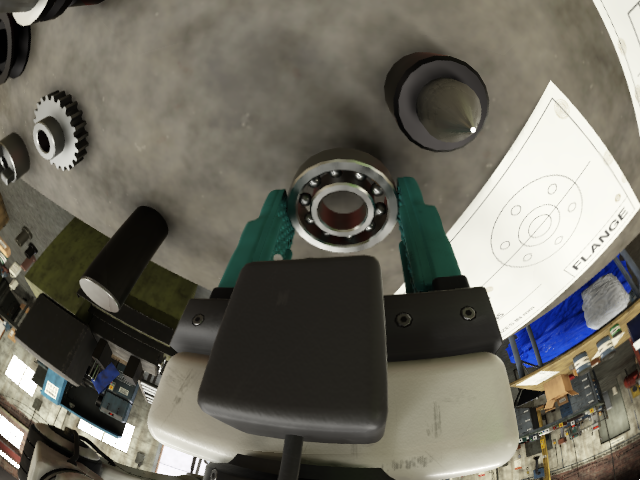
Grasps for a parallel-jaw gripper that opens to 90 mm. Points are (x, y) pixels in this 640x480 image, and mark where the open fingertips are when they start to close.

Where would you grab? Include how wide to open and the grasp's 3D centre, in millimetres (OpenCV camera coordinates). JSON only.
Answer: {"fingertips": [[47, 86], [79, 171]], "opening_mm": 90, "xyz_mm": [-230, -98, 150]}

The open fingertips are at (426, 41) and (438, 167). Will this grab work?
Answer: Yes

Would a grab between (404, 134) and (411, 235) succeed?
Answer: No

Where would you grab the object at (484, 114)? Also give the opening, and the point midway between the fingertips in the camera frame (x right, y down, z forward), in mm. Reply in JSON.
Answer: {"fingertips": [[414, 148], [476, 65]], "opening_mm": 50, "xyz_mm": [55, -58, 101]}

